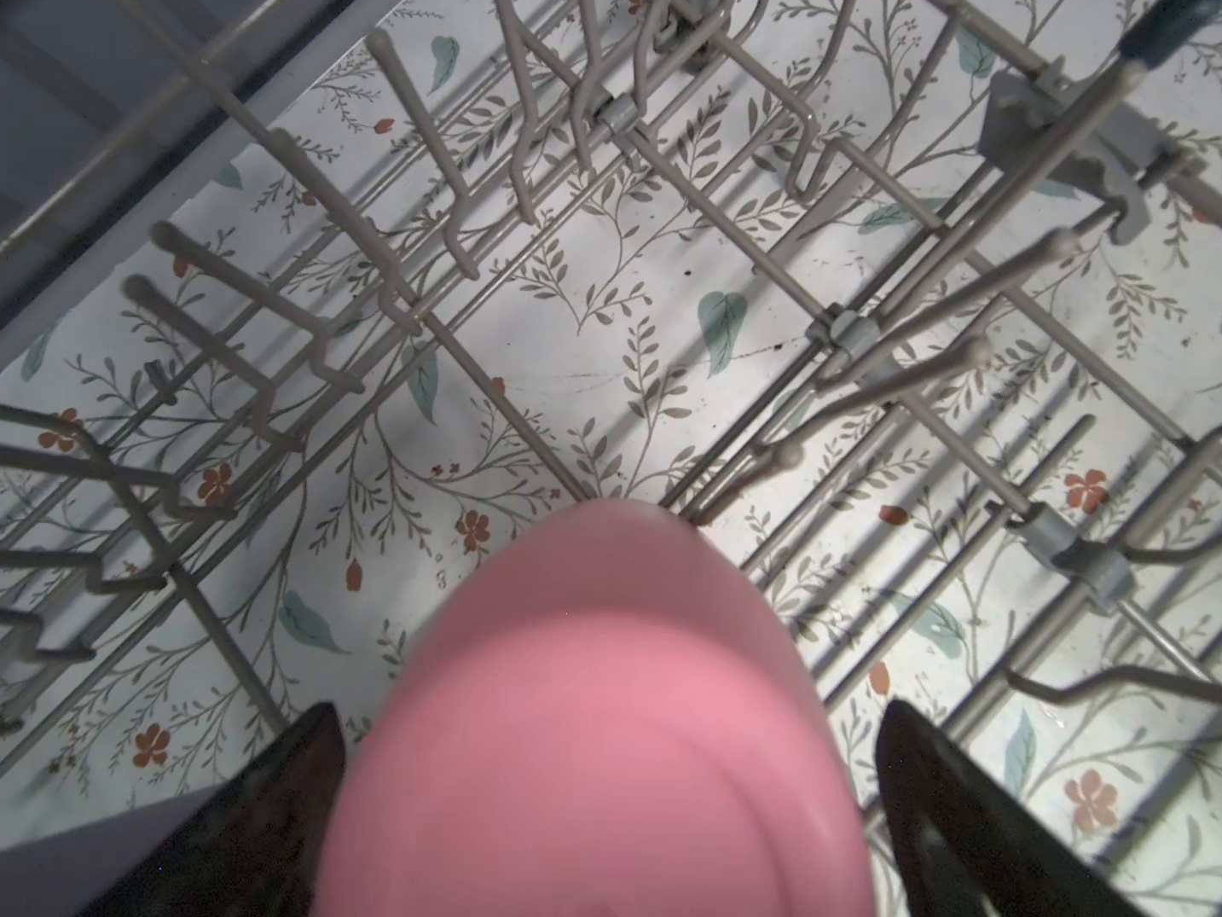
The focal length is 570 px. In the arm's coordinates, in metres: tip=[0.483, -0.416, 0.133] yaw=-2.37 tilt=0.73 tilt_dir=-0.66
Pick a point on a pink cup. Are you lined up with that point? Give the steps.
Pink cup: at (599, 767)
Going straight down, the gripper lands at: (603, 739)
Error right in the image: about 0.004 m
Error up in the image: about 0.006 m (measured in the arm's xy plane; from this camera angle, the point appears below the landing spot)
Image right, in the arm's axes = (cos(yaw), sin(yaw)) = (cos(-2.37), sin(-2.37)) = (-0.717, -0.697)
Image up, in the arm's axes = (-sin(yaw), cos(yaw)) = (0.697, -0.717)
Move = error right * image right + error up * image up = 0.004 * (-0.717, -0.697) + 0.006 * (0.697, -0.717) = (0.001, -0.007) m
Target = tip + move = (0.483, -0.416) + (0.001, -0.007) = (0.484, -0.423) m
Length of the move = sqrt(0.001^2 + (-0.007)^2) = 0.007 m
Lined up (within 0.02 m)? 0.007 < 0.02, so yes
